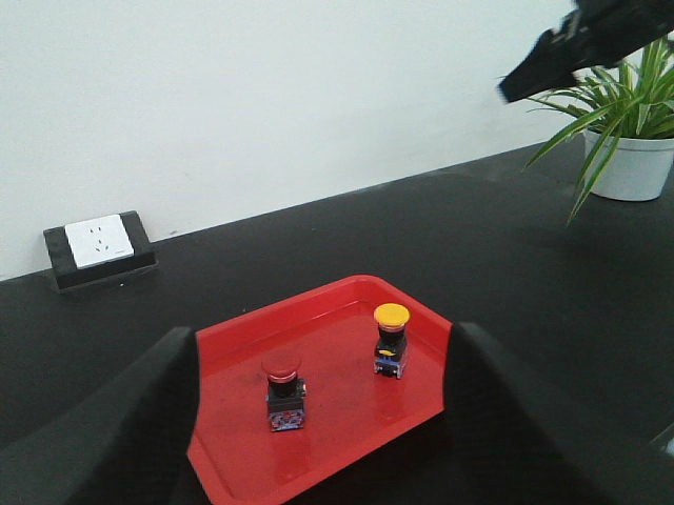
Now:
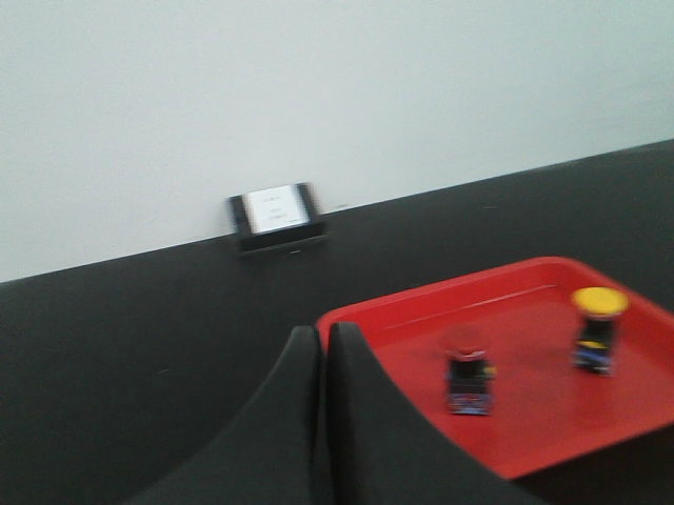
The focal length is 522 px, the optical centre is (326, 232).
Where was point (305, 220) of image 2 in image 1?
[131, 251]
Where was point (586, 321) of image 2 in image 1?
[380, 333]
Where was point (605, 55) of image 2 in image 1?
[402, 93]
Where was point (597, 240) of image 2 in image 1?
[398, 257]
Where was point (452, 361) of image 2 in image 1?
[272, 383]
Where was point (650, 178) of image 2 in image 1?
[441, 199]
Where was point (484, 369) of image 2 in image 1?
[300, 387]
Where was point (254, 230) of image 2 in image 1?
[75, 265]
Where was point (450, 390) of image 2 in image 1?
[270, 410]
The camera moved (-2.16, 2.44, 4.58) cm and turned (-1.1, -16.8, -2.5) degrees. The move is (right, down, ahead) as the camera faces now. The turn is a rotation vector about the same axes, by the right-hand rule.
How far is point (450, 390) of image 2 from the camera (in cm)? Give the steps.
Match in image 1: (270, 410)
Lens distortion: small
With the camera's turn undone = (270, 410) rotated by (1.1, 16.8, 2.5) degrees = (417, 401)
Parallax in x = 417 - 450 = -33 px
Pixels from centre = 417 - 326 = 91 px
Depth = (focal length * move right - pixels from centre * move ahead) / parallax = (522 * (-2.16) - 91 * 4.58) / (-33) = (-1127.52 - 416.78) / (-33) = -1544.3 / (-33) = 46.8 cm
